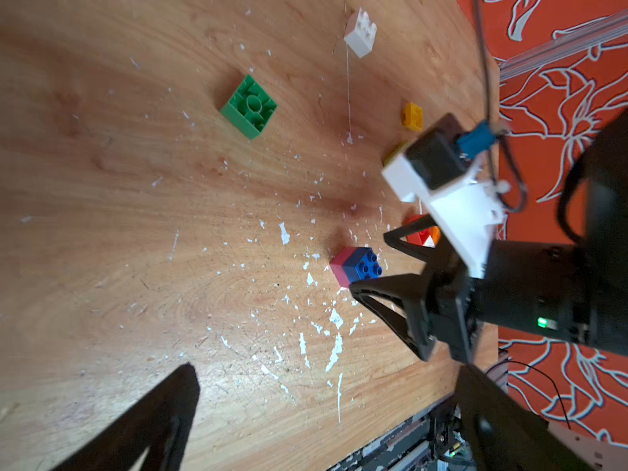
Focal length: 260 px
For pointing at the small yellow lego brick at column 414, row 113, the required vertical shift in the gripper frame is up.
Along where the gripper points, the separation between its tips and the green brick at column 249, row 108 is 6.5in.
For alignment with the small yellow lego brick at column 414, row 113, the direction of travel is right.
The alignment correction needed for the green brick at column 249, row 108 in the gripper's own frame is 2.4in to the left and 2.8in up.
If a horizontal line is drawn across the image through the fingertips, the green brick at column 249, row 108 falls above it.
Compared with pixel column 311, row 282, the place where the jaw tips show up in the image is lower.
